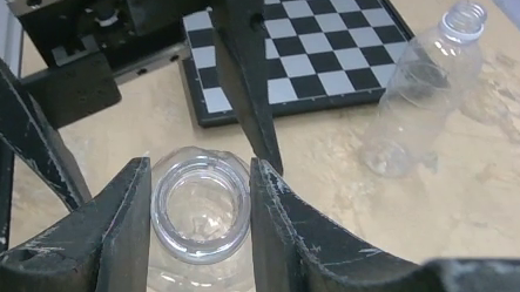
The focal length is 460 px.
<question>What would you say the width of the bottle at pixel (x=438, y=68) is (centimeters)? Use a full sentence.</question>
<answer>The breadth of the bottle at pixel (x=438, y=68) is about 6.4 cm.</answer>
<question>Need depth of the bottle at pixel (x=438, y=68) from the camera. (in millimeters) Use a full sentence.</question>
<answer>The estimated depth of the bottle at pixel (x=438, y=68) from the camera is 384 mm.</answer>
